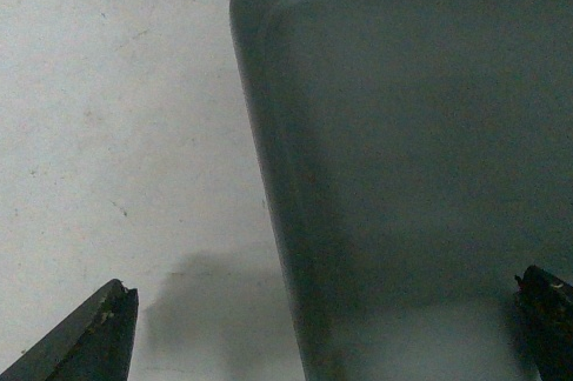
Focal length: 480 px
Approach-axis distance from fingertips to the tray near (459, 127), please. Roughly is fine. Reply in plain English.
The forward offset of the tray near (459, 127) from the gripper's fingertips along the gripper's pointing direction is 4 centimeters.

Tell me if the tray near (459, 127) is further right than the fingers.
yes

